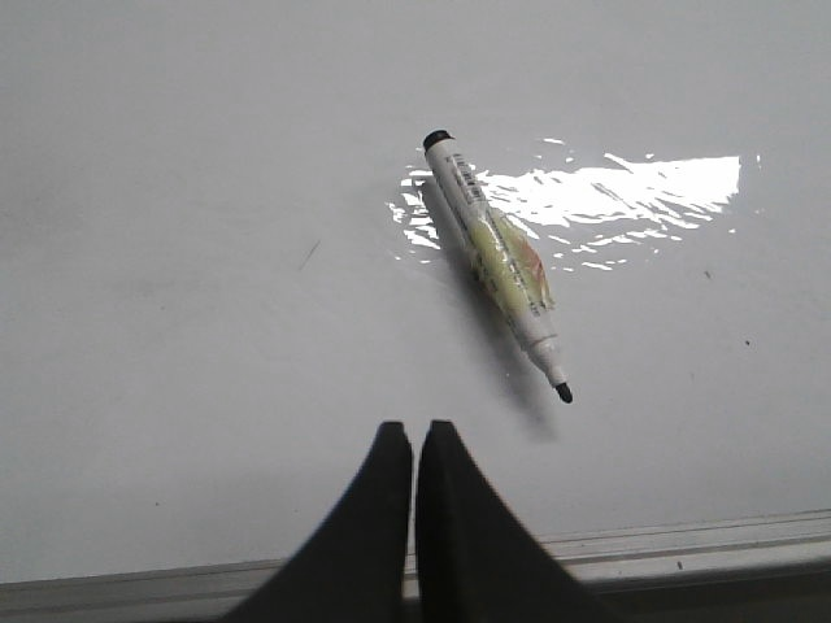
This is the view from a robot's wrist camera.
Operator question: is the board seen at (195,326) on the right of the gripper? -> No.
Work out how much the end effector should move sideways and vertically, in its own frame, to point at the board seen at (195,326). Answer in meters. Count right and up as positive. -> -0.093, -0.042
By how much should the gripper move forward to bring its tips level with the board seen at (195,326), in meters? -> 0.157
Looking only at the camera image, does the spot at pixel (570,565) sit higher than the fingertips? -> No.
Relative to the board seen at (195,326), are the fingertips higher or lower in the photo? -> Lower.
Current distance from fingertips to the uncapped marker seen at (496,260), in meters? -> 0.159
